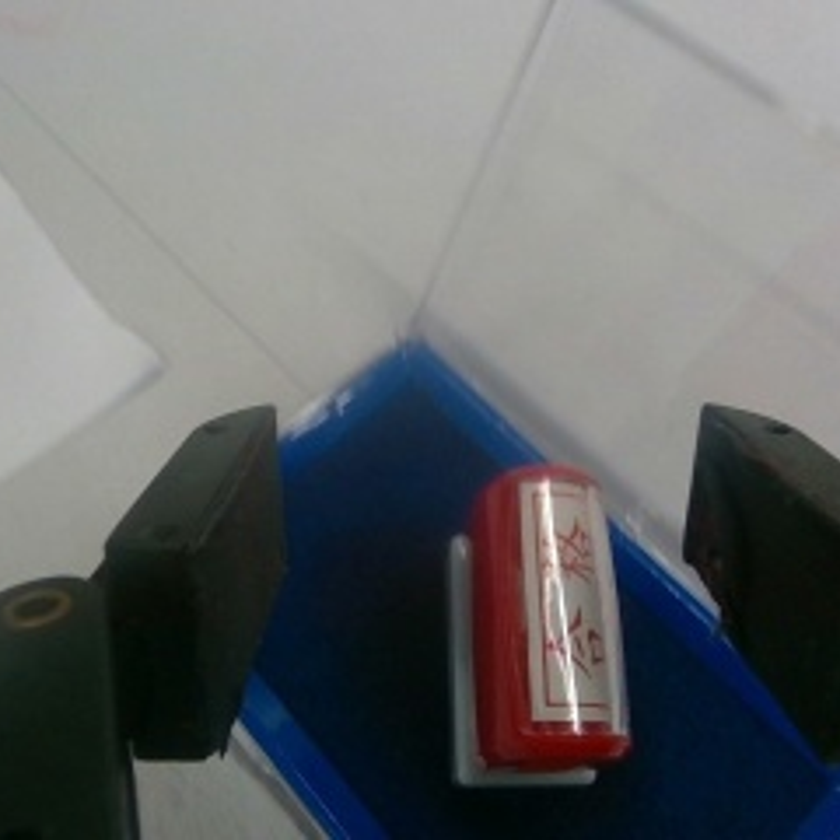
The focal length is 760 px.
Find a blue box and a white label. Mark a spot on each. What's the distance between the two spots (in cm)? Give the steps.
Blue box: pixel (390, 460), depth ≈ 16.8 cm
White label: pixel (565, 537), depth ≈ 13.0 cm
Difference across the image ≈ 3.3 cm
Depth difference = 16.8 - 13.0 = 3.8 cm
Distance = sqrt(difference across the image^2 + depth difference^2) = sqrt(3.3^2 + 3.8^2) = 5.0 cm
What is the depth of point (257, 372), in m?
0.194
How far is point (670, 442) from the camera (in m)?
0.188
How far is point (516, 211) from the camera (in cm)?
22.0
